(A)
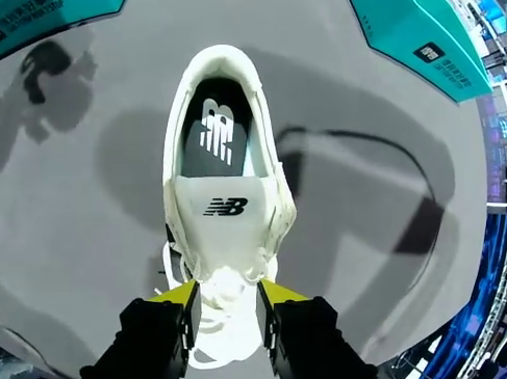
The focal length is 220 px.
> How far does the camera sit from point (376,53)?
29.5 centimetres.
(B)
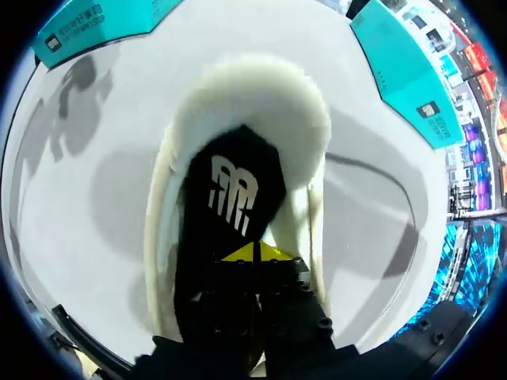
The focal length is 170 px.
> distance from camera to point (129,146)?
12.8 centimetres.
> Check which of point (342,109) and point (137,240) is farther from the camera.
Point (342,109).
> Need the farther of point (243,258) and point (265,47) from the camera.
Point (265,47).
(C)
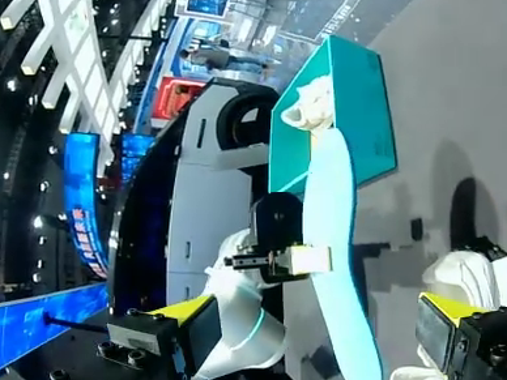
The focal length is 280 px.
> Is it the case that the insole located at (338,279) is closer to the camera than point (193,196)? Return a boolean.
True
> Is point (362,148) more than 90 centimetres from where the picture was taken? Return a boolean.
False
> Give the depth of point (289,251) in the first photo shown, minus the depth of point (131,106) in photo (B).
11.9 centimetres.
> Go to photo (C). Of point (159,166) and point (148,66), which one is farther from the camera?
Point (148,66).
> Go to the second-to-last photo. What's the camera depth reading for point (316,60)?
19.5 centimetres.
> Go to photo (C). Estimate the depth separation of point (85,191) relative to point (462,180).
494.0 centimetres.
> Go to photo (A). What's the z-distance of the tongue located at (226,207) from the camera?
13.0 centimetres.
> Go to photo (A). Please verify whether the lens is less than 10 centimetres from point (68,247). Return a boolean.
False
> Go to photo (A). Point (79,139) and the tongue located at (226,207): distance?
21.2 centimetres.
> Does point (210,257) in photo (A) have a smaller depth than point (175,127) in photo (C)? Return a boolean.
True
